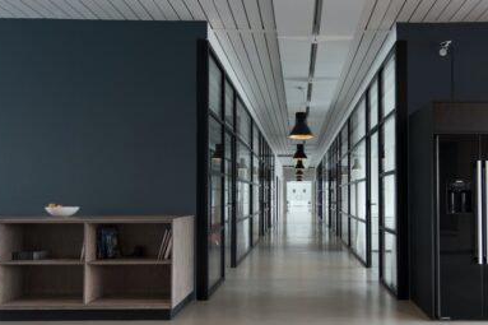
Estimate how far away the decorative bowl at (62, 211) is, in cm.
524.2
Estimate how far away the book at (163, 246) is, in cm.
525.8
